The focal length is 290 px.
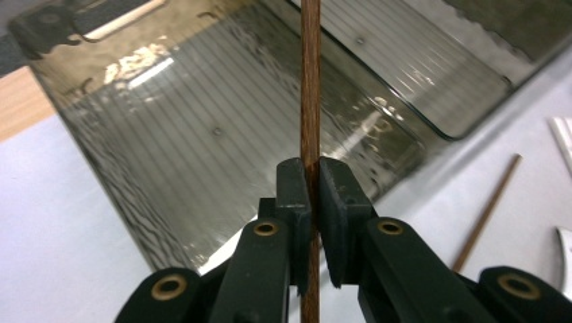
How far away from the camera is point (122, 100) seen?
0.874ft

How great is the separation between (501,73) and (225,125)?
262 millimetres

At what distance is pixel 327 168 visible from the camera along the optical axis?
0.298ft

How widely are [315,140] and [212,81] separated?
0.205 metres

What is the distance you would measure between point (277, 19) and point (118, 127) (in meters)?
0.185

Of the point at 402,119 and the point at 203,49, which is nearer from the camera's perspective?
the point at 402,119

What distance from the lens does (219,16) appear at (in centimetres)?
30.0

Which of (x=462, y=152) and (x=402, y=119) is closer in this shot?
(x=402, y=119)

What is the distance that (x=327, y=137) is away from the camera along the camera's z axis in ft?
0.821

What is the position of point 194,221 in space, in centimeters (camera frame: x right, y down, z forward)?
(-7.0, 4.6, 22.4)

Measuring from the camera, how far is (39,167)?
24.4 cm

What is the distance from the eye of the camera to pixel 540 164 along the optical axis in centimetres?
24.2

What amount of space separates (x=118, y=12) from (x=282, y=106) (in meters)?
0.168

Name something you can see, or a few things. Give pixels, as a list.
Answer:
- brown chopstick (310, 101)

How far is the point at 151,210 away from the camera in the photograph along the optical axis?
0.692ft

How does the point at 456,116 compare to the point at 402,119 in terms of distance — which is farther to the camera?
the point at 456,116

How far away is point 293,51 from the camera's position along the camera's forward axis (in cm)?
28.1

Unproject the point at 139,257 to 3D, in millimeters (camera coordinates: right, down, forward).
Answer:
(-109, 72, 217)
